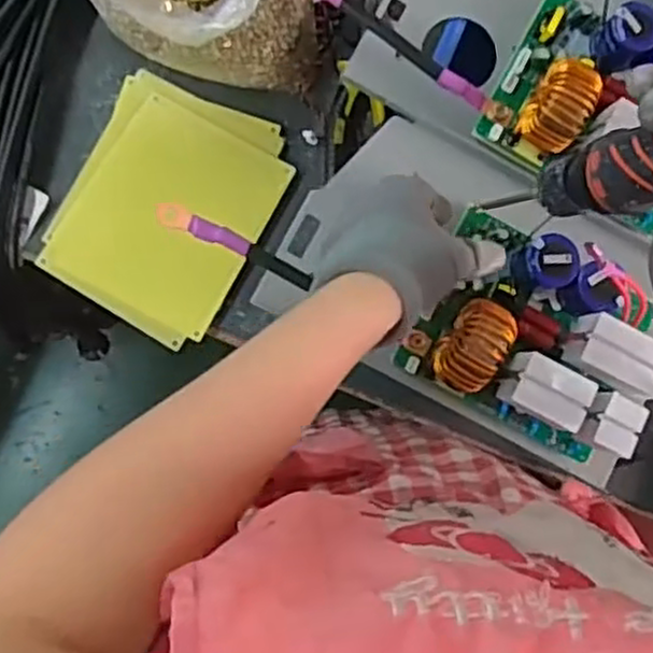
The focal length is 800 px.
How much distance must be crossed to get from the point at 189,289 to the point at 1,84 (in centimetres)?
20.4

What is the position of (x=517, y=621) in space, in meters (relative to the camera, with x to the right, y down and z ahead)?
(0.057, 0.087, 0.238)

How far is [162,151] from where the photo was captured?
610 millimetres

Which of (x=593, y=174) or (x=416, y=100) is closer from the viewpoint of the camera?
(x=593, y=174)

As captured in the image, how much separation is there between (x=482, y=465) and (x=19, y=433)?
1.055m

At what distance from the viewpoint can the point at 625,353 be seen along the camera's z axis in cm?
47.4

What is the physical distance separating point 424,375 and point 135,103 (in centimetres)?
30.7

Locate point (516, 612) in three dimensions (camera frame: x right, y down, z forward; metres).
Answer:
(0.057, 0.086, 0.242)

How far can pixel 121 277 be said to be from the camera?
1.970 ft

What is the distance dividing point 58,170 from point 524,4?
0.369m

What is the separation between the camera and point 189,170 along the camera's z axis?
611 mm

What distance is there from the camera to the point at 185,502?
0.353 metres

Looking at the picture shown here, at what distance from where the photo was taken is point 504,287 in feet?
1.712

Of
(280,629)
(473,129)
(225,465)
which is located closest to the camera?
(280,629)

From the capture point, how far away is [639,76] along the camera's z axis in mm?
337

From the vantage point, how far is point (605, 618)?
0.245 meters

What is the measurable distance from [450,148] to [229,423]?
278 mm

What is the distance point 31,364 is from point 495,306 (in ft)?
3.359

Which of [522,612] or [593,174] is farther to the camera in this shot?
[593,174]

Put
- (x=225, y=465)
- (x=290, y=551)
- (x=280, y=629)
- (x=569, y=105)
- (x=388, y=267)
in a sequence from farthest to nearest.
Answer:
(x=569, y=105) → (x=388, y=267) → (x=225, y=465) → (x=290, y=551) → (x=280, y=629)

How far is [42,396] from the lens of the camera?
133.7cm

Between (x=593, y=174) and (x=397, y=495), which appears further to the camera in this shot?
(x=397, y=495)

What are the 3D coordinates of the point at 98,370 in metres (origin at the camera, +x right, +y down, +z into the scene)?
(-0.378, 0.072, 1.351)
